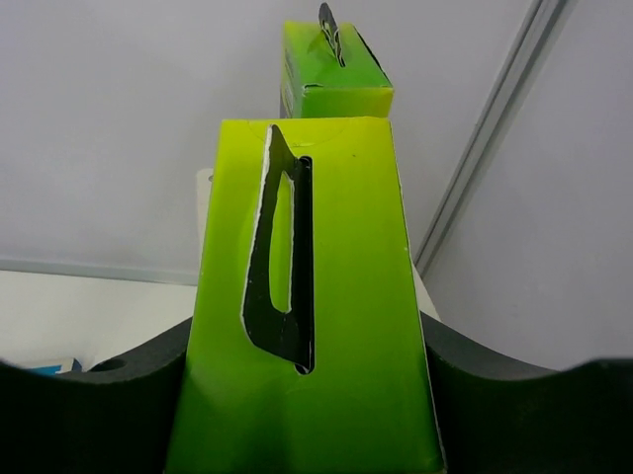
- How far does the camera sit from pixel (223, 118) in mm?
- 518 mm.
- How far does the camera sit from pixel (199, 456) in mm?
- 72 mm.
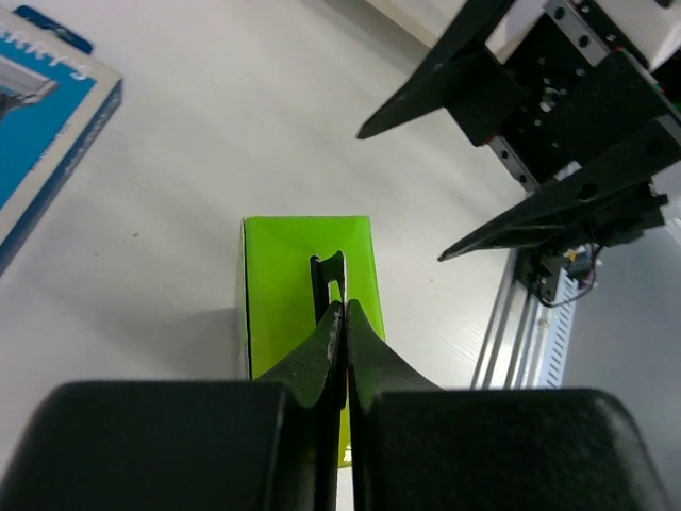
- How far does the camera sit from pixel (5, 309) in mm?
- 260 mm.
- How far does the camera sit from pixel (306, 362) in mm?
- 90 mm.
